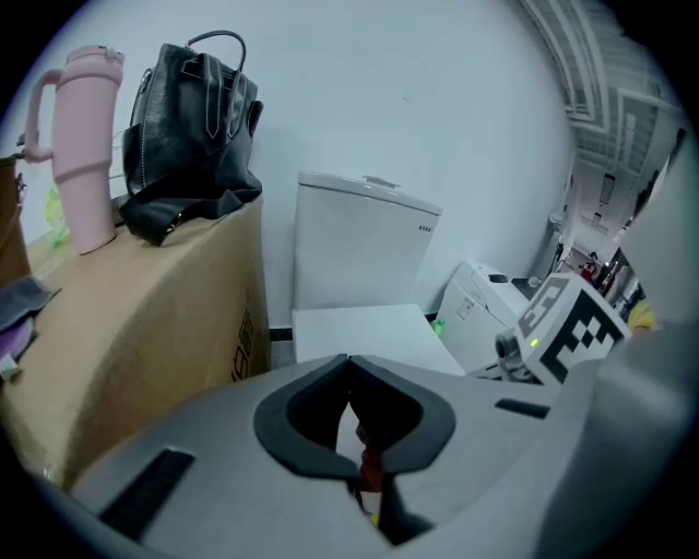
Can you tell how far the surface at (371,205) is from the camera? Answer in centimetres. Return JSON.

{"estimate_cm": 32}

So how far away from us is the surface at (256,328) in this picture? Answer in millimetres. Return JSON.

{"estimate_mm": 382}

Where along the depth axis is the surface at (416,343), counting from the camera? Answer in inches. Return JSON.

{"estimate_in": 14}

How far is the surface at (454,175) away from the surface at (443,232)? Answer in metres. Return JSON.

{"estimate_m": 0.26}

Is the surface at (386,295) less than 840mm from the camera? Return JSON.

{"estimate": true}

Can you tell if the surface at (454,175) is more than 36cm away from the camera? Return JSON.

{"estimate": true}

